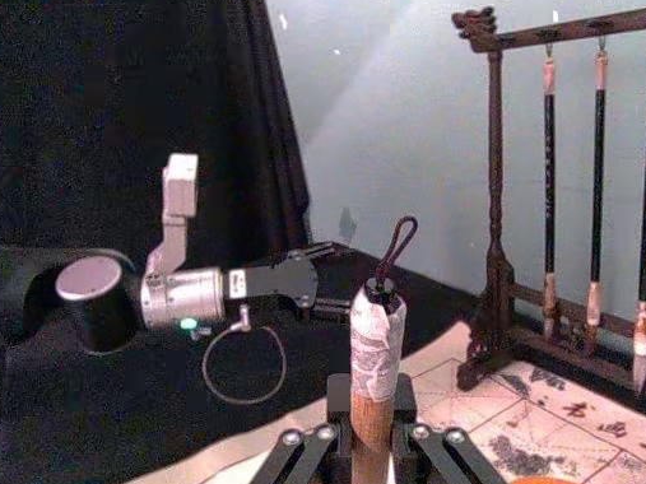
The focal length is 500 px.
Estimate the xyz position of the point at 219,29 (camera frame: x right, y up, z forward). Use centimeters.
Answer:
(-21.1, 43.6, 102.6)

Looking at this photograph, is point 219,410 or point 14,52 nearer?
point 219,410

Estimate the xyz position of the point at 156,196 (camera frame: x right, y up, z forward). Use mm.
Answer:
(-333, 91, 1017)

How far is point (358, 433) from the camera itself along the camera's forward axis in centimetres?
14.4

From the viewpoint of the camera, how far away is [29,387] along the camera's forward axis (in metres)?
0.669

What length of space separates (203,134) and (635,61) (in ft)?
2.643

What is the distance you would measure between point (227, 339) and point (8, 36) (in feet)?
2.101

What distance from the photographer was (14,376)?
27.85 inches

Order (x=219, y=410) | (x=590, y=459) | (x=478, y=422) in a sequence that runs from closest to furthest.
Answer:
1. (x=590, y=459)
2. (x=478, y=422)
3. (x=219, y=410)

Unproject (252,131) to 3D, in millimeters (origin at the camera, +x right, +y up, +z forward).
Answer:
(-149, 236, 1076)

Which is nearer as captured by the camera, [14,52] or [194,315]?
[194,315]

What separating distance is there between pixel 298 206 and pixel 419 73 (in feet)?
1.600

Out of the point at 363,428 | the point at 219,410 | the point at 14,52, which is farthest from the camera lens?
the point at 14,52

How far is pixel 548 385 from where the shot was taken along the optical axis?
50.5 centimetres

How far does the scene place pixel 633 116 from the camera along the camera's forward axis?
466mm

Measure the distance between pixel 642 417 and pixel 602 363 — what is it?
68 millimetres

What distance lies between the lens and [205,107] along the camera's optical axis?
40.85 inches

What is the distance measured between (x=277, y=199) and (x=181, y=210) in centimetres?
68.7

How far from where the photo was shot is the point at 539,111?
0.556 metres

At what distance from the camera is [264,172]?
43.05 inches

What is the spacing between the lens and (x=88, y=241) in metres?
0.967

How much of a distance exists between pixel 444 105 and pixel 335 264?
1.228 ft
